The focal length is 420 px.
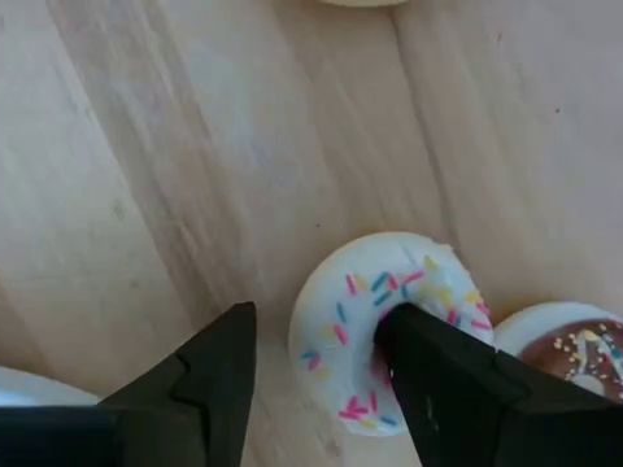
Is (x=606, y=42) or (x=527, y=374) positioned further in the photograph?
(x=606, y=42)

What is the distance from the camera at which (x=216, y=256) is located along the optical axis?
96 millimetres

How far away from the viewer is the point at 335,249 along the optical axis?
10.2cm

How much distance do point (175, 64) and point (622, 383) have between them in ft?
0.421

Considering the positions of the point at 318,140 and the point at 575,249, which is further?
the point at 575,249

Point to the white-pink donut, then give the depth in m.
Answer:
(357, 350), 0.094 m

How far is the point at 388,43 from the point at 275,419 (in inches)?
3.73

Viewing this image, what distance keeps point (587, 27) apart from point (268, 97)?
0.261 feet

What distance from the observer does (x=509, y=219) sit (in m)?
0.111

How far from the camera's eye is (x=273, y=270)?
99 millimetres

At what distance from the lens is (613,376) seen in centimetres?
10.7

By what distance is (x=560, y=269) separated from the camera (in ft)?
0.384

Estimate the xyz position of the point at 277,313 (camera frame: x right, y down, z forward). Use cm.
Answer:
(-0.9, 1.9, 10.1)

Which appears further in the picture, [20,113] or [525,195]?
[525,195]

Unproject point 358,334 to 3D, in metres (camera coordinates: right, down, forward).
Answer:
(0.010, 0.022, 0.094)

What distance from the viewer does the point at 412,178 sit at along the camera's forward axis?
10.3 centimetres

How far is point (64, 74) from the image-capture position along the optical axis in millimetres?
83

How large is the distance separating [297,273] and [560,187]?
71mm
